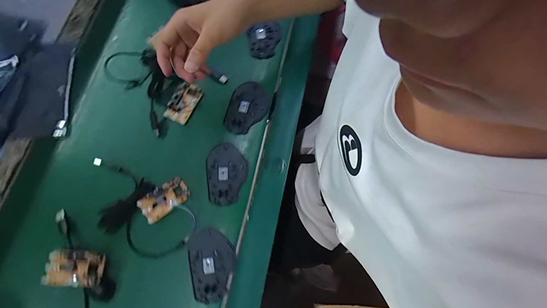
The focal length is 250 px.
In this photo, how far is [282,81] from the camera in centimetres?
50.3

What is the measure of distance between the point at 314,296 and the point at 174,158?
875 millimetres

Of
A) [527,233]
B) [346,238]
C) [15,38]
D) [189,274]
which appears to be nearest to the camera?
[527,233]

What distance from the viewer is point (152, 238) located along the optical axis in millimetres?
412

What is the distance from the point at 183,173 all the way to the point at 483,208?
41.4 centimetres

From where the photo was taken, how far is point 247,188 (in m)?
0.443

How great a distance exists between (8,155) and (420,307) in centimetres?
65.6

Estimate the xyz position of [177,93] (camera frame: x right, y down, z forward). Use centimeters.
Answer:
(-18.5, -11.5, 47.2)

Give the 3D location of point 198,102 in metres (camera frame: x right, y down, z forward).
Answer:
(-0.145, -0.099, 0.474)

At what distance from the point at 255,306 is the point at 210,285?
0.080m

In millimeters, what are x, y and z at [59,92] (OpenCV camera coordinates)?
(-429, -123, 493)

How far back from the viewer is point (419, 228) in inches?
7.58

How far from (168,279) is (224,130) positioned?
0.268m

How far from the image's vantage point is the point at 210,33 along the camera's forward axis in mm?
316

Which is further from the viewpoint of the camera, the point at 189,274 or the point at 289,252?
the point at 289,252

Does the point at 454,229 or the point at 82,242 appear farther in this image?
the point at 82,242

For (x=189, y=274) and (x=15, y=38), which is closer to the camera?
(x=189, y=274)

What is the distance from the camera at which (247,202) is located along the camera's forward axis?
43.8 centimetres

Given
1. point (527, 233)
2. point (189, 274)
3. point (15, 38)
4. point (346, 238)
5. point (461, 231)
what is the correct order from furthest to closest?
1. point (15, 38)
2. point (346, 238)
3. point (189, 274)
4. point (461, 231)
5. point (527, 233)

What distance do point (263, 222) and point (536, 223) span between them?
0.348 metres

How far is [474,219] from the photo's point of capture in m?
0.158

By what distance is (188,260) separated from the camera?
1.338 feet

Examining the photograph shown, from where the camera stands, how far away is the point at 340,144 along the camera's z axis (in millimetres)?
319
